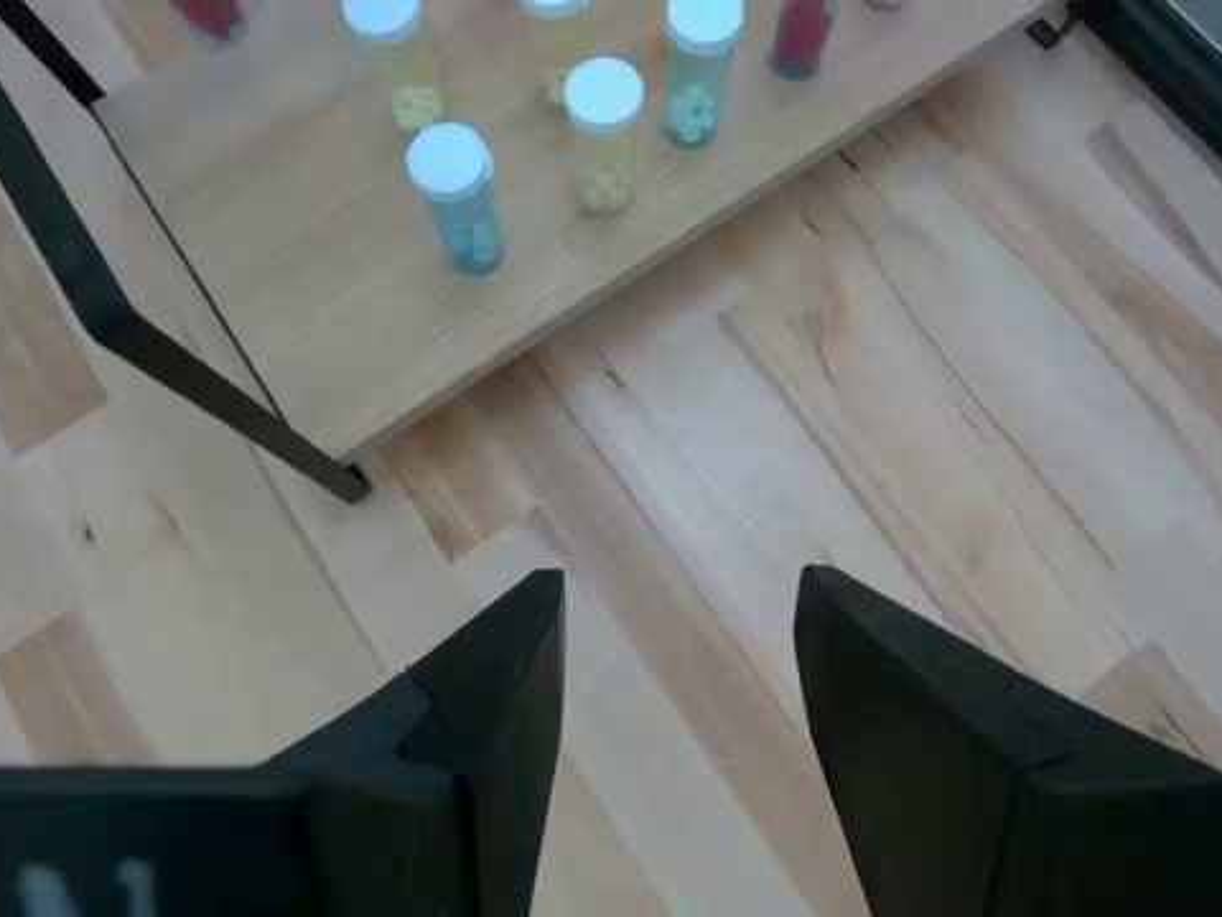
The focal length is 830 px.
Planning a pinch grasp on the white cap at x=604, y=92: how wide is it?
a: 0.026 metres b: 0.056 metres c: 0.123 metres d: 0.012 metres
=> a: 0.026 metres
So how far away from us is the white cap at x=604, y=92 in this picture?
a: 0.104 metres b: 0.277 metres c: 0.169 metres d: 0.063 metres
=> b: 0.277 metres
